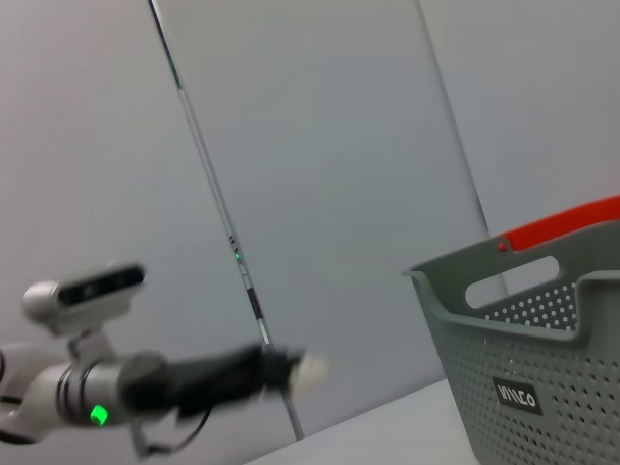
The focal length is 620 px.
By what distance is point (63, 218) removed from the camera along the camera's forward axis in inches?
31.42

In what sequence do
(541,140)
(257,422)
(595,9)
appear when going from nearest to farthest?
1. (595,9)
2. (541,140)
3. (257,422)

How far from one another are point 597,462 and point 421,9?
69.0cm

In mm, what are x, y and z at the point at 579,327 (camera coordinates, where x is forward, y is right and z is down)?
(345, 151, 53)

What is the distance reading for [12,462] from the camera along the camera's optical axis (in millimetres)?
783

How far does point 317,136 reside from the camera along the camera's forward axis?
86.6cm

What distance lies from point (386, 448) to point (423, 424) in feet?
0.201

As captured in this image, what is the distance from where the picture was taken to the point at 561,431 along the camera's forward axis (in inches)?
16.07

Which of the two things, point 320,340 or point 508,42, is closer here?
point 508,42

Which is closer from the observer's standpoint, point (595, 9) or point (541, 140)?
point (595, 9)

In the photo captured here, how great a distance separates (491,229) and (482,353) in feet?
1.520

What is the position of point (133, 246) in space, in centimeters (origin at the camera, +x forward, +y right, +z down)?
(81.4, -23.1, 1.8)

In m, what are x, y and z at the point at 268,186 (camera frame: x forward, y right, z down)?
(0.851, -0.057, -0.064)

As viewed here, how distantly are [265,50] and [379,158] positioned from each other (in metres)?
0.217

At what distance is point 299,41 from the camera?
33.94 inches

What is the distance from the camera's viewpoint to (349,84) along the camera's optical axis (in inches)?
34.45

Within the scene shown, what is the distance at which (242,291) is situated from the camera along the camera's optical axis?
2.761ft

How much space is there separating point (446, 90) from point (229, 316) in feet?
1.467

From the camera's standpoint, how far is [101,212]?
807mm

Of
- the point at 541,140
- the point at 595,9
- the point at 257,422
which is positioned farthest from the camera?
the point at 257,422

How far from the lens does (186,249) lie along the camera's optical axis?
82.8 centimetres

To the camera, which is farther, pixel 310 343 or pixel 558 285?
pixel 310 343

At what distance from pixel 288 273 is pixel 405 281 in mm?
172
